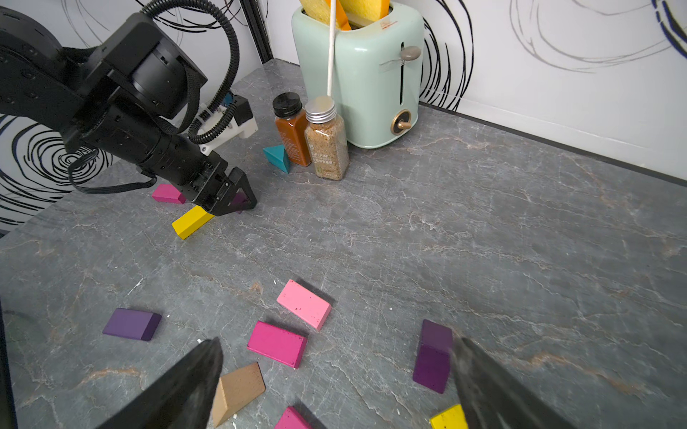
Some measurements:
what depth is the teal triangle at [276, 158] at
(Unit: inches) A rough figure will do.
~16 in.
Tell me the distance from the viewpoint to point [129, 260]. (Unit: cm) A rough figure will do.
~37 cm.
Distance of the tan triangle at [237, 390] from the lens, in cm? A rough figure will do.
~24 cm.
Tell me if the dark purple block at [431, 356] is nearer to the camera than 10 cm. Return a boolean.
False
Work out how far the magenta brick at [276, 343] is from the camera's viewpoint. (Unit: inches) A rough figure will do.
~10 in.
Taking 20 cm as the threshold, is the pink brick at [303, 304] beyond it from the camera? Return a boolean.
True
